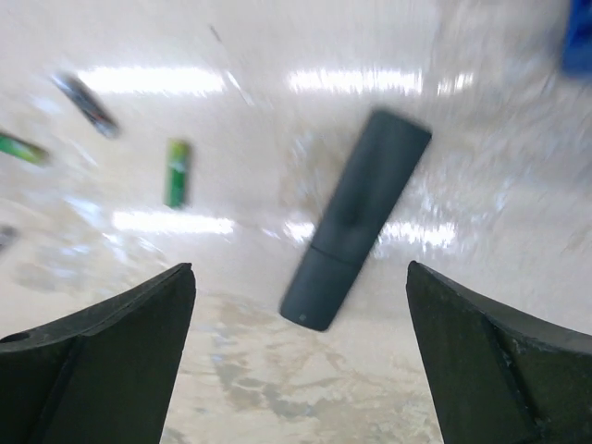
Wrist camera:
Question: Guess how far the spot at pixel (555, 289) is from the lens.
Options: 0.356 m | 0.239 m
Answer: 0.239 m

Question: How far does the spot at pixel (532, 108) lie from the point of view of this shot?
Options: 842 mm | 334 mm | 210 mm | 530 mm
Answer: 210 mm

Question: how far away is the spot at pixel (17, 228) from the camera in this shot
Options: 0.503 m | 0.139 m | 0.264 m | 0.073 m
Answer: 0.264 m

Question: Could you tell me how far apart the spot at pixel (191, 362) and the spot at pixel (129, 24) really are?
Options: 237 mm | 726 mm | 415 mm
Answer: 237 mm

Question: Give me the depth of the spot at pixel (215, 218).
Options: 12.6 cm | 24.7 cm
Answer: 24.7 cm

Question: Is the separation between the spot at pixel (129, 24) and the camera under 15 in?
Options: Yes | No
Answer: Yes

